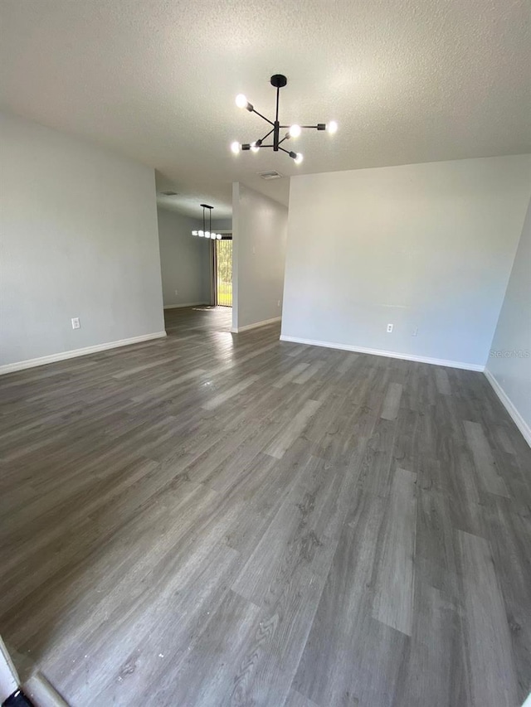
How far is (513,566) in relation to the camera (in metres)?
1.26

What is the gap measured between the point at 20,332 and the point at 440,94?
14.7 feet

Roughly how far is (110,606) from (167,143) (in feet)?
13.4

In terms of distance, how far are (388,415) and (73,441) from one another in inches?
96.6

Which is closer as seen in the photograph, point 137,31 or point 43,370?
point 137,31

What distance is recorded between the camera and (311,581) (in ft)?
3.82

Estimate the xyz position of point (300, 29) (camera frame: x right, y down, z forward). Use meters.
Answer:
(0.21, -1.90, 1.71)

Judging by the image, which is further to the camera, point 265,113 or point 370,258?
point 370,258

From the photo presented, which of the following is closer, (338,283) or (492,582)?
(492,582)

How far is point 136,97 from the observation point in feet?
8.01

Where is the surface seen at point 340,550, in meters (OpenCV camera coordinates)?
(0.34, 0.88, 1.30)

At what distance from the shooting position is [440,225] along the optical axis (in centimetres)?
367

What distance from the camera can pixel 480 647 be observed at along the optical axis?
0.97 metres

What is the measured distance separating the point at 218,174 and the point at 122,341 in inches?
115

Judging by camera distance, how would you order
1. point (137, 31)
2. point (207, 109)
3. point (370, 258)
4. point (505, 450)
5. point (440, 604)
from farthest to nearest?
point (370, 258), point (207, 109), point (505, 450), point (137, 31), point (440, 604)

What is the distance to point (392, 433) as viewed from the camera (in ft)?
7.37

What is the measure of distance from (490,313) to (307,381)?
2.49m

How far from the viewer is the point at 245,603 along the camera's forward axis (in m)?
1.07

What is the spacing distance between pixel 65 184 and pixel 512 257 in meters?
5.24

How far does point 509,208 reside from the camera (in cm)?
334

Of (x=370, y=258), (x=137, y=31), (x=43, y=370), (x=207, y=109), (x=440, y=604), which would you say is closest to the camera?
(x=440, y=604)

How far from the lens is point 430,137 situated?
291 cm

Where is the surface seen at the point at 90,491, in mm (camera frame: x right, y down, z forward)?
(-949, 748, 1583)
